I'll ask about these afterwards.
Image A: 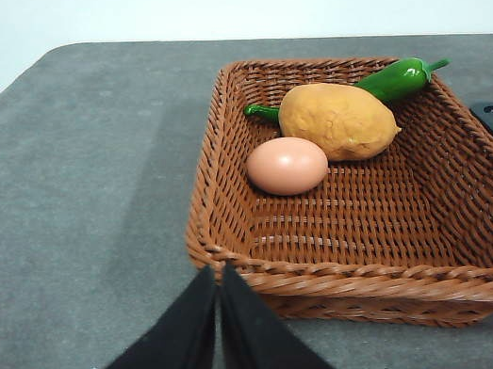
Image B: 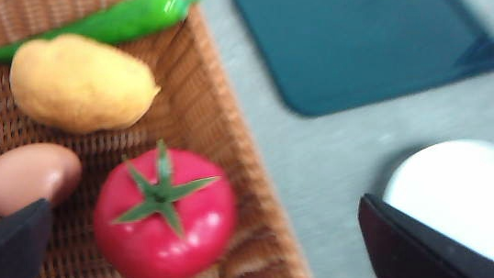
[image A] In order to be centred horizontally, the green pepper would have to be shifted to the left.
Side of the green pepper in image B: left.
